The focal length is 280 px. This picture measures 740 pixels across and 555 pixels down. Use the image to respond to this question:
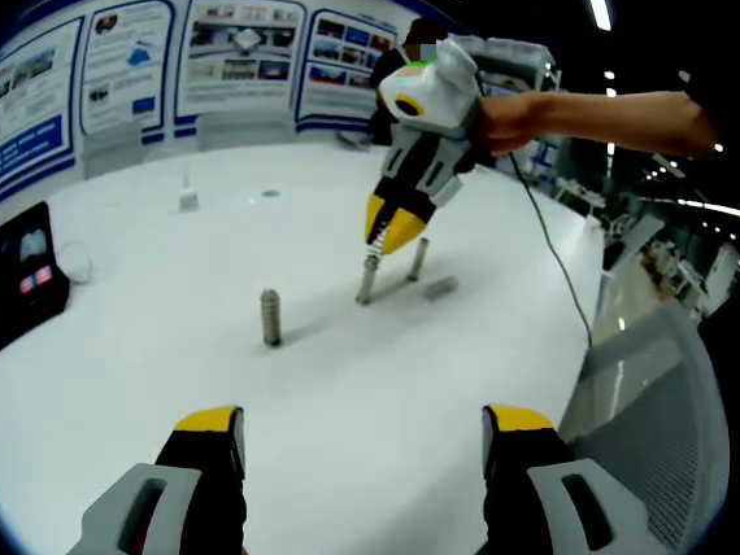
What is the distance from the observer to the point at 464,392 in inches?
8.85

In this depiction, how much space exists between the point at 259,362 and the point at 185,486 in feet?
0.573

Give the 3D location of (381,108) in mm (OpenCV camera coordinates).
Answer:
(75, -1019, 1435)

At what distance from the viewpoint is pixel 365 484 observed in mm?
147

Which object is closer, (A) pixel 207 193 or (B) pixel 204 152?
(A) pixel 207 193

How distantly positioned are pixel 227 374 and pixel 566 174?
634.0 centimetres

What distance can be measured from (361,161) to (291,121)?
40.6cm

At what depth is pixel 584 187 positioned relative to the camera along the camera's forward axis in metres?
4.251

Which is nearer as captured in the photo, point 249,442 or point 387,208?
point 249,442

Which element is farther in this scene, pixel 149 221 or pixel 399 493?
pixel 149 221

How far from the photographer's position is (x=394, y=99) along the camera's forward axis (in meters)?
0.191

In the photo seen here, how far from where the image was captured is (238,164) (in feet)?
2.264

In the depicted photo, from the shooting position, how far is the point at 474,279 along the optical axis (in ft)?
1.270

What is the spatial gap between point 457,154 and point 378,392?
0.210 metres

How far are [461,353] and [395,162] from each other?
202 mm

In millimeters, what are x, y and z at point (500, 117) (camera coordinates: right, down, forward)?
(124, -151, 206)

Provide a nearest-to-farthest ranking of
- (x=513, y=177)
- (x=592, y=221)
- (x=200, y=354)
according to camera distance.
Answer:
(x=200, y=354) → (x=592, y=221) → (x=513, y=177)

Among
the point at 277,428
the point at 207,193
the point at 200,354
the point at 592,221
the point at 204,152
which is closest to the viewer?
the point at 277,428

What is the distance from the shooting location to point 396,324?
282mm

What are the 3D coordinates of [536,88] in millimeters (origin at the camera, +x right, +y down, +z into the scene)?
(1333, -1489, 1491)

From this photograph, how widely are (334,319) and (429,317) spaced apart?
0.347 feet

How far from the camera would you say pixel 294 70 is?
1695 millimetres

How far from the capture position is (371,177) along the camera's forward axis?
29.65 inches
